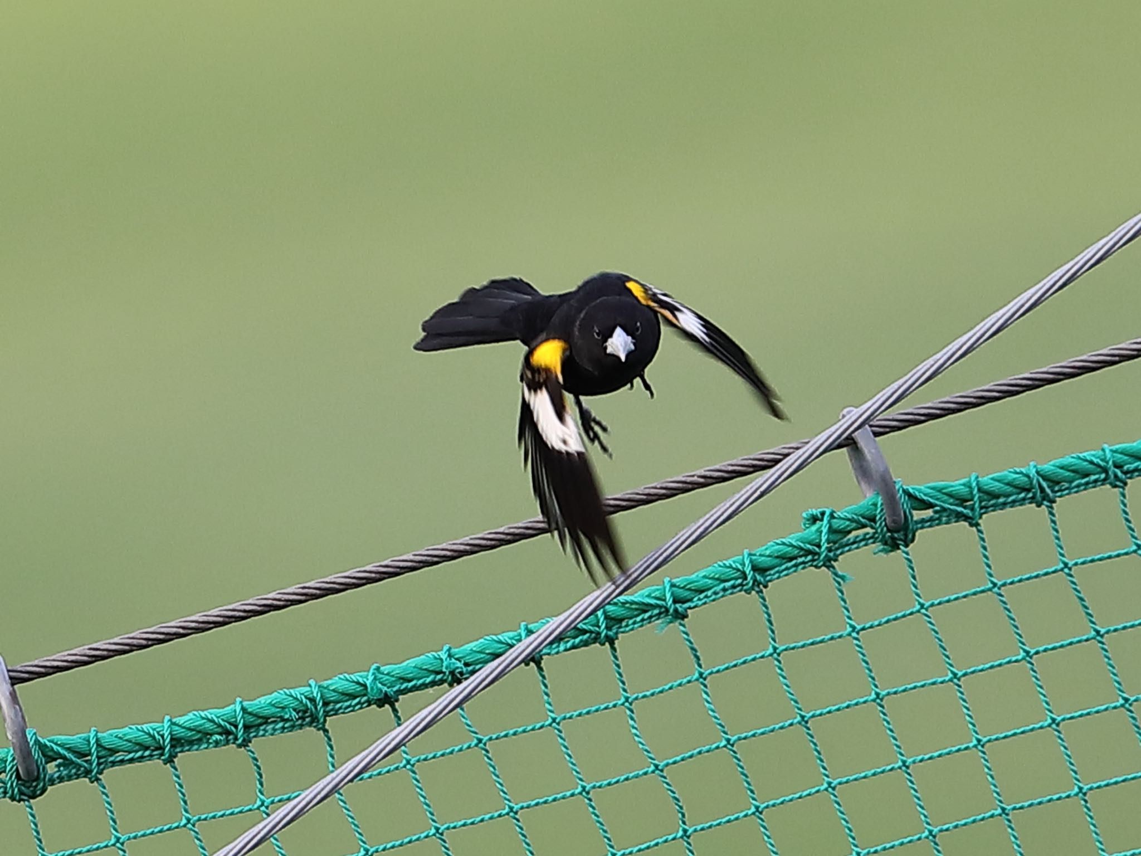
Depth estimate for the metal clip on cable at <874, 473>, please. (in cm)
Roughly 72.4 centimetres
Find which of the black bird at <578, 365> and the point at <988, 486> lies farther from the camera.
The black bird at <578, 365>
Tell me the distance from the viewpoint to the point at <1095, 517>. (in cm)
Roughly 135.9 centimetres
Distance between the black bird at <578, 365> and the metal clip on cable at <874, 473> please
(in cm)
Roughly 22.0 centimetres
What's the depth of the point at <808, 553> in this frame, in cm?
Roughly 74.4 centimetres
